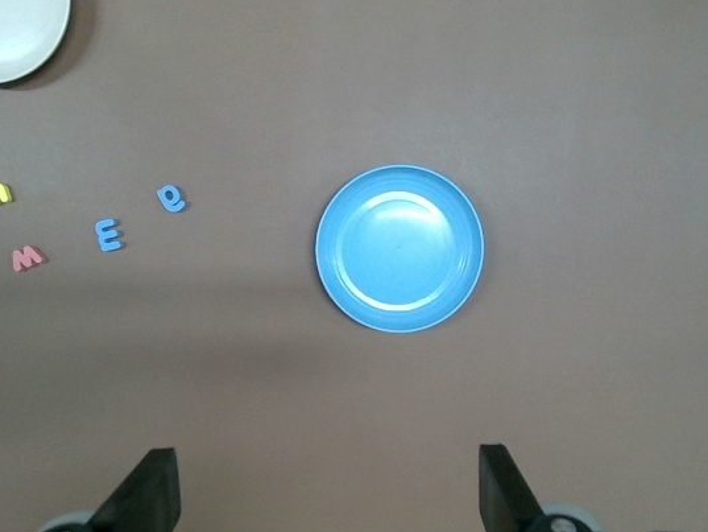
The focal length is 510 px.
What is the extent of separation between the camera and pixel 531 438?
0.65 m

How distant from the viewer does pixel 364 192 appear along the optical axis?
1.981 ft

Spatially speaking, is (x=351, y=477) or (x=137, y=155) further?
(x=351, y=477)

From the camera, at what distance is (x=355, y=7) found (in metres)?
0.59

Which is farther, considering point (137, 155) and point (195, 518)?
point (195, 518)

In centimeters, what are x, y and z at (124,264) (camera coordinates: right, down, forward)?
(-27.9, -0.2, 62.4)

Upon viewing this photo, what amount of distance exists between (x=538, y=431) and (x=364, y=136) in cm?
42.9

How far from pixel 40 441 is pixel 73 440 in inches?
1.64

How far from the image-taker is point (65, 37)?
598 millimetres

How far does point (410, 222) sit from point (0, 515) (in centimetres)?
64.1

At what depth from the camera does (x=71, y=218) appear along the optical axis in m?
0.62

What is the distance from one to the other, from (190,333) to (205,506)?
0.744ft

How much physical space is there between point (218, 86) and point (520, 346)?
1.585 feet

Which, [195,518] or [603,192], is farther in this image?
[195,518]

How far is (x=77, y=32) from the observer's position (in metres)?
0.60

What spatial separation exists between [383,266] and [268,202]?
158 mm

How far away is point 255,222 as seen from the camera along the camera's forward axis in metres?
0.62

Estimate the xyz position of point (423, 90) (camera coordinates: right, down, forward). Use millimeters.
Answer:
(83, -208, 603)

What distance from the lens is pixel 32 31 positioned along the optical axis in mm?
592

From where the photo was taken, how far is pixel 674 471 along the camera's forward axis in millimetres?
649

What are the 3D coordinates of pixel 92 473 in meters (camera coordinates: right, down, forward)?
(-0.333, 0.264, 0.650)
